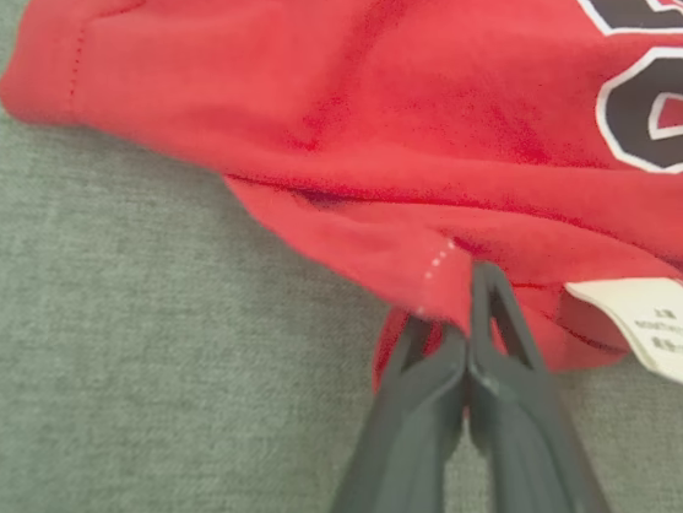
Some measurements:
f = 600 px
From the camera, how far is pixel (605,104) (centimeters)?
15.1
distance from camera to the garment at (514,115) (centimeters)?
15.3
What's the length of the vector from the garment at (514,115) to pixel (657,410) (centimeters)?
8.6
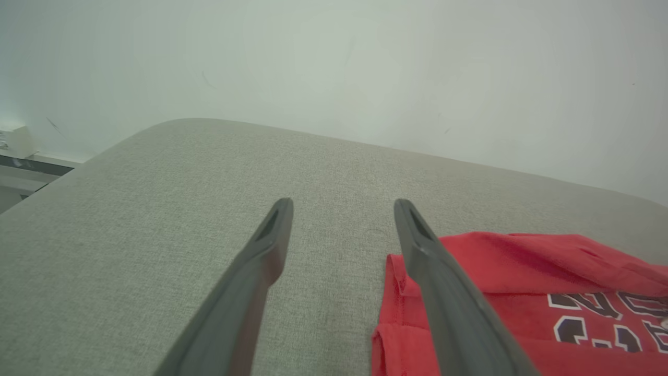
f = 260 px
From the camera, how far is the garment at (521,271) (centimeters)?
21.1
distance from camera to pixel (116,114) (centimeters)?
61.5
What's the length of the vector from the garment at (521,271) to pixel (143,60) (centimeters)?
77.6
